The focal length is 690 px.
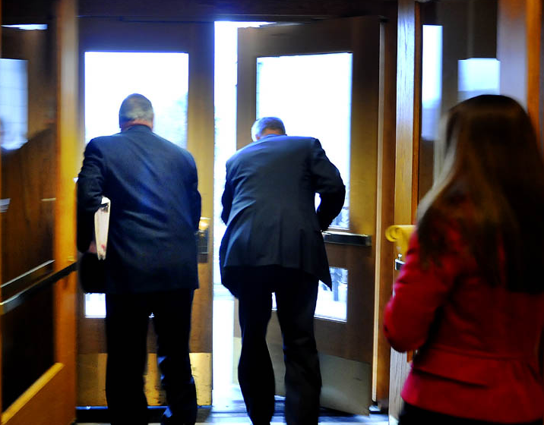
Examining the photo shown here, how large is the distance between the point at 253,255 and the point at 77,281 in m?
1.08

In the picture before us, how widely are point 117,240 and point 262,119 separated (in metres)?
0.86

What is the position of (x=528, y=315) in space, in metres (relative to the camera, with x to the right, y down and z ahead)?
(0.51, 0.21, 1.39)

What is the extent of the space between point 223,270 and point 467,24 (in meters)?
1.37

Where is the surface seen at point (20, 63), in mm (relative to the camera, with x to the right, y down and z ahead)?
(-909, -539, 2485)

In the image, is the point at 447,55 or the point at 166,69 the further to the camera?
the point at 166,69

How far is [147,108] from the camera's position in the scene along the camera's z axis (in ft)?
9.27

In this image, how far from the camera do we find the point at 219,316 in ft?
19.2

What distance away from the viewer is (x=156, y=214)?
272cm

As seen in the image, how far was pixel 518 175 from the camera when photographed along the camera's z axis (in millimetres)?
1348

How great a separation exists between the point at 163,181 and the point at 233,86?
422 cm

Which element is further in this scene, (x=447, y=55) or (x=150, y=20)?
(x=150, y=20)

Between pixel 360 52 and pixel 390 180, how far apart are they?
64 cm

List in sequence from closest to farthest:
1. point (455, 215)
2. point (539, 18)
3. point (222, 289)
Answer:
point (455, 215) → point (539, 18) → point (222, 289)

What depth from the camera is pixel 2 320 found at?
2.34 m

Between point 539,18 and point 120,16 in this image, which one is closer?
point 539,18

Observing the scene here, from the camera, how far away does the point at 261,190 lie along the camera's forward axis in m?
2.86

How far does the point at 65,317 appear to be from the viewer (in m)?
2.96

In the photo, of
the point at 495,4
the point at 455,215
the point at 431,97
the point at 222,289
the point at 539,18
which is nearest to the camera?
the point at 455,215

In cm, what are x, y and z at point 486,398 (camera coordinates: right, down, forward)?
(43, 37, 137)

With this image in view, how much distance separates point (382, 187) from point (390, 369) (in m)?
0.89

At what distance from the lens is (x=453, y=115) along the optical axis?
144cm

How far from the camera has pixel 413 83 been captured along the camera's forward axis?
266 centimetres
